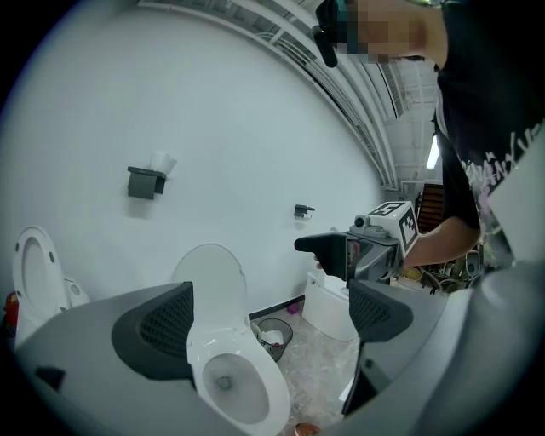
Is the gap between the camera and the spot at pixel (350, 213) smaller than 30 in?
No.
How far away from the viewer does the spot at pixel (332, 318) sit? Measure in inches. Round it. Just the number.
34
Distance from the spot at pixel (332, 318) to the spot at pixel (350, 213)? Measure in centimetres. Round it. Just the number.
152
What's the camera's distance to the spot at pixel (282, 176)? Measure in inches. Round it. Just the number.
39
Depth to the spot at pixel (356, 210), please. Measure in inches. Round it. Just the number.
79
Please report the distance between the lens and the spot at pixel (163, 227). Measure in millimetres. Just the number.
562
